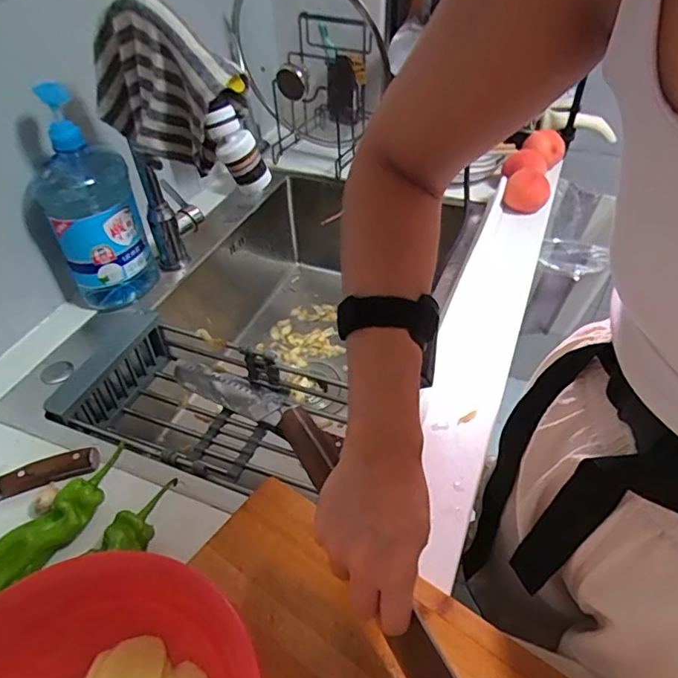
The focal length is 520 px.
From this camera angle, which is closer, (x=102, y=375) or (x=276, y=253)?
(x=102, y=375)

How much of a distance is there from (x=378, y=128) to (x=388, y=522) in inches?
10.00

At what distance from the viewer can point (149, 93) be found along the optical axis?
1.829 feet

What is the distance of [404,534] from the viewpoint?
1.077ft

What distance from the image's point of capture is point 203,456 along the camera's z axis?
0.64 m

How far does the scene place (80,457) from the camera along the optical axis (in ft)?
1.71

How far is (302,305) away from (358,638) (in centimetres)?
71.1

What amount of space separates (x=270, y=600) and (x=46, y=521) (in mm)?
214

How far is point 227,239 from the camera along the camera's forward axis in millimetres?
875

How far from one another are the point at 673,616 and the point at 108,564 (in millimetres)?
377

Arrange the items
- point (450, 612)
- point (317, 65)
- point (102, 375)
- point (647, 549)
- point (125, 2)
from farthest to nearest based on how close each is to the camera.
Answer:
1. point (317, 65)
2. point (102, 375)
3. point (125, 2)
4. point (450, 612)
5. point (647, 549)

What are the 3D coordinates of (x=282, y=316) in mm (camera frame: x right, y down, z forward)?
(-110, -43, 1009)

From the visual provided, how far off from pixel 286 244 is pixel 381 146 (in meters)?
0.73

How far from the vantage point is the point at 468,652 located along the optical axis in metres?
0.39

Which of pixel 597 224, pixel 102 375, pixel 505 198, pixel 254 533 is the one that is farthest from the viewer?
pixel 597 224

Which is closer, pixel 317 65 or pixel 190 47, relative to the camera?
pixel 190 47

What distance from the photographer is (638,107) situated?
0.23 metres

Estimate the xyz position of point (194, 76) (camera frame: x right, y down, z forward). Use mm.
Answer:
(-139, -252, 512)

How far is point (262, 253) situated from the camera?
1.00 metres

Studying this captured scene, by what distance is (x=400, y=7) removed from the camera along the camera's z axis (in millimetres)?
976

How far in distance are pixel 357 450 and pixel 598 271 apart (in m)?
0.76

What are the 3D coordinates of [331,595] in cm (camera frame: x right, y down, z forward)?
(-0.7, 21.3, 42.8)

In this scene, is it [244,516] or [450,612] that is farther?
[244,516]
